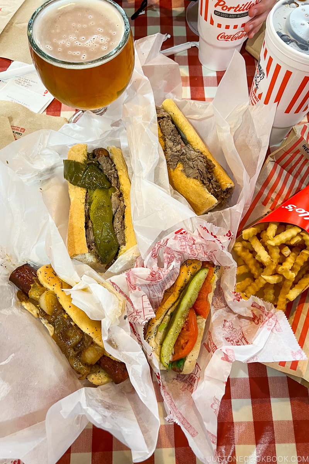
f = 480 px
End to end, the tomato slice at (x=186, y=336) spans about 6.3 centimetres.
End to end, the italian beef sandwich at (x=99, y=204) spans about 16.1 centimetres.
Judging by eye, the italian beef sandwich at (x=99, y=204) is 65.2 centimetres from the camera.
The distance separating the tomato slice at (x=186, y=336) and the hot dog paper wrapper at (x=219, y=333) is roughly 4.5 centimetres.
The italian beef sandwich at (x=99, y=204) is roughly 8.2 centimetres across.
